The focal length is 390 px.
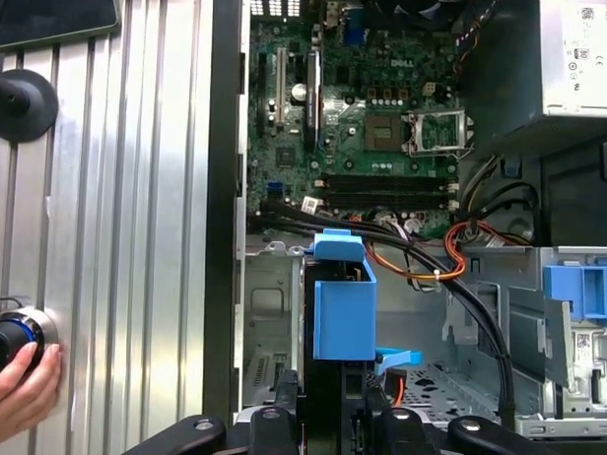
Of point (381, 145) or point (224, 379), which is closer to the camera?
point (224, 379)

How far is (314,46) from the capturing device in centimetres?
39.0

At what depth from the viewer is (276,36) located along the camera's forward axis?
1.461 feet

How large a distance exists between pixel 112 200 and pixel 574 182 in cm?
50.2

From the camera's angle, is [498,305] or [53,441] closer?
[498,305]

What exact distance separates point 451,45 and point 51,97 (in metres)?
0.465

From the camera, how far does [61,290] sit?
43.3 centimetres

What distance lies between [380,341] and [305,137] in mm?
245

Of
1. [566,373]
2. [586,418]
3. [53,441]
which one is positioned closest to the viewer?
[566,373]

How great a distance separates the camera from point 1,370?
1.239 feet

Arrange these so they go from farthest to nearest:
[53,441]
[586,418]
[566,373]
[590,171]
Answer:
[53,441]
[590,171]
[586,418]
[566,373]

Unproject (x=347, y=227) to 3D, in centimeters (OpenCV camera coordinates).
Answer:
(4.1, 0.0, 36.7)

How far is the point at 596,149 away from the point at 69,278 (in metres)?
0.564

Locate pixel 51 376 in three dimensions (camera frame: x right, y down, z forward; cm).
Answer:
(-26.5, 15.7, 40.8)

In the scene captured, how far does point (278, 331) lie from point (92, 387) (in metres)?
0.216

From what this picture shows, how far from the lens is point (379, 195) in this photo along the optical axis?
17.05 inches

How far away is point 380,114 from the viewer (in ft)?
1.458

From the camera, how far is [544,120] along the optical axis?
0.317m

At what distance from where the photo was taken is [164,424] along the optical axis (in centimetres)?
42.8

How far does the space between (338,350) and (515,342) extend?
0.268 metres

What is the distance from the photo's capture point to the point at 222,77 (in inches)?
11.00

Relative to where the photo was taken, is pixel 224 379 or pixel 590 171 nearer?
pixel 224 379

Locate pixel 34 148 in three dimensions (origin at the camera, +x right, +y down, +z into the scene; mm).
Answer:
(-306, -90, 443)
